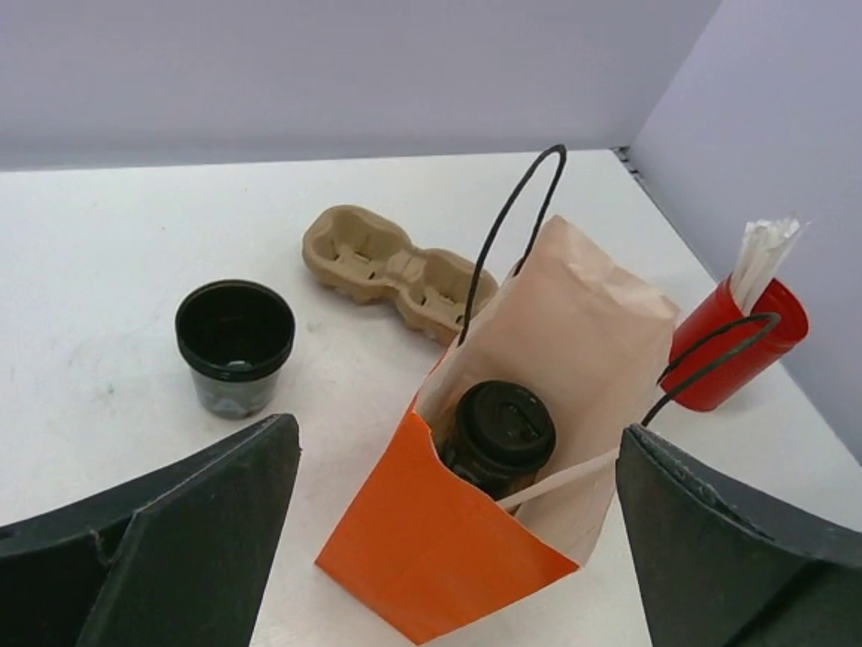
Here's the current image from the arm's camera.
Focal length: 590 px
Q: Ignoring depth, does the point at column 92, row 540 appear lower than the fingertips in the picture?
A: yes
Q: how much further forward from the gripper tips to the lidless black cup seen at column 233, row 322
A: approximately 26.7 centimeters
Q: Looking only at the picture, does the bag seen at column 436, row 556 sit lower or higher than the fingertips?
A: lower
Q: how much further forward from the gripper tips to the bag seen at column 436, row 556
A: approximately 4.9 centimeters
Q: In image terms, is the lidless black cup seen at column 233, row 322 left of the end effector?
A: yes
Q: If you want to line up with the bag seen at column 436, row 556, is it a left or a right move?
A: left
